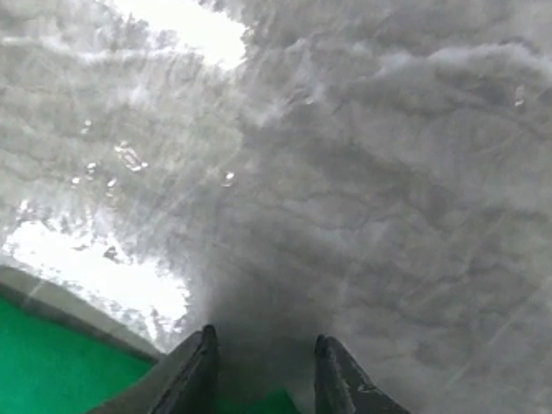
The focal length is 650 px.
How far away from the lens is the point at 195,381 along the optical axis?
0.364ft

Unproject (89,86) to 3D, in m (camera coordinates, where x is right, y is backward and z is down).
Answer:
(-0.040, -0.142, -0.025)

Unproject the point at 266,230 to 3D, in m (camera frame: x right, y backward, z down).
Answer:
(-0.002, -0.146, 0.005)

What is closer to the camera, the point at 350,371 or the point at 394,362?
the point at 350,371

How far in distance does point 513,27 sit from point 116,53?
83mm

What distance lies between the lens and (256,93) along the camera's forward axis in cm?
14.0

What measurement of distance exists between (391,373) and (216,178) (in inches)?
2.43

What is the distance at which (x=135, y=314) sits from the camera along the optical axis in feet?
0.496

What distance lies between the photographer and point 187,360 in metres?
0.120

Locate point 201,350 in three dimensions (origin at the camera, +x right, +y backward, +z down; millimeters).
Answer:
(-15, -127, 29)

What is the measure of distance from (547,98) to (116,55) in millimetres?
92

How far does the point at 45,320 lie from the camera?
0.152 metres

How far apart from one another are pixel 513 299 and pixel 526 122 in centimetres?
4.0

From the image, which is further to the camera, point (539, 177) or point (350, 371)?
point (539, 177)

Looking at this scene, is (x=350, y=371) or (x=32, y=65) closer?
(x=350, y=371)

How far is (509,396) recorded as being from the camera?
151 millimetres

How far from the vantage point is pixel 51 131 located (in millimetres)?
144

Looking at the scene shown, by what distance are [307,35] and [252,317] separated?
0.064 metres

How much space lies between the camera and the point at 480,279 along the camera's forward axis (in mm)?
146

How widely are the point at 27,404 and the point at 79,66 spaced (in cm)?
7.5

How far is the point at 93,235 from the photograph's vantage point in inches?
5.82
